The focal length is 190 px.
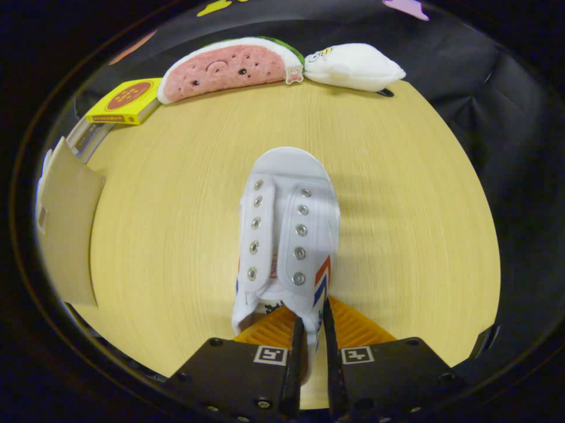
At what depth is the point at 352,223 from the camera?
0.177 metres

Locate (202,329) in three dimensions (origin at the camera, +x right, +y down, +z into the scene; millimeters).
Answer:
(-85, 125, 133)

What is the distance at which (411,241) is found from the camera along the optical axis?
0.540 feet

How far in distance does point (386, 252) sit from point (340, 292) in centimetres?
6.5

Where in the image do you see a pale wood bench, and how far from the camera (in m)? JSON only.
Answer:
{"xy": [184, 222], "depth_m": 0.184}

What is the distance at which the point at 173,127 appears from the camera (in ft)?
0.868

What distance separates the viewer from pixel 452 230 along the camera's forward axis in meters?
0.167

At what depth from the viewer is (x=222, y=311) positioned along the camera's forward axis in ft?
0.470

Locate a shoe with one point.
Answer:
[287, 234]

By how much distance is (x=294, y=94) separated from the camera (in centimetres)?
28.9

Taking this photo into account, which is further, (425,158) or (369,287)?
(425,158)

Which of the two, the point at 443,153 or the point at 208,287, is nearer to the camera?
the point at 208,287

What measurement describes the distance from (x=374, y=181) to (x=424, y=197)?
0.074m

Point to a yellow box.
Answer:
[126, 101]

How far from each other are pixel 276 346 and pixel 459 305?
0.726ft

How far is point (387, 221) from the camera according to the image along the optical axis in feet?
0.579

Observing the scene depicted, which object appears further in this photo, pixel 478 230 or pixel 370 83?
pixel 370 83

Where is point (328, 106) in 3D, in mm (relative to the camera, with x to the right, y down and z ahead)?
(68, -209, 270)

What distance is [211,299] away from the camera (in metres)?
0.148

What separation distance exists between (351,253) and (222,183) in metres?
0.159
